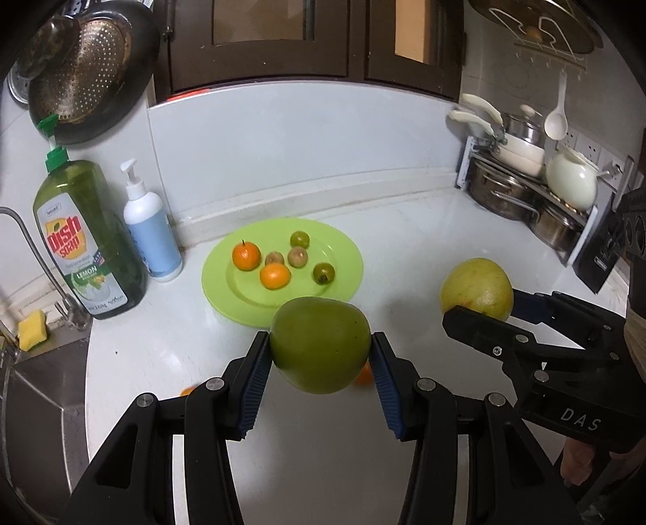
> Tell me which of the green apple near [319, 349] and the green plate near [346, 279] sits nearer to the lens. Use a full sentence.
Measured from the camera, the closer of the green apple near [319, 349] and the green plate near [346, 279] is the green apple.
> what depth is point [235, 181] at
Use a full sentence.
Point [235, 181] appears at a camera distance of 38.2 cm.
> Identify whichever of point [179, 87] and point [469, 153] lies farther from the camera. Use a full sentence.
Comparing point [469, 153] and point [179, 87], the more distant object is point [469, 153].
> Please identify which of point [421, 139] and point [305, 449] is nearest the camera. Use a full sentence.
In this photo, of point [421, 139] and point [305, 449], the one closer to the camera is point [305, 449].
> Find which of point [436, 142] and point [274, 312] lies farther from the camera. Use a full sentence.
Comparing point [436, 142] with point [274, 312], the object at greater depth is point [436, 142].
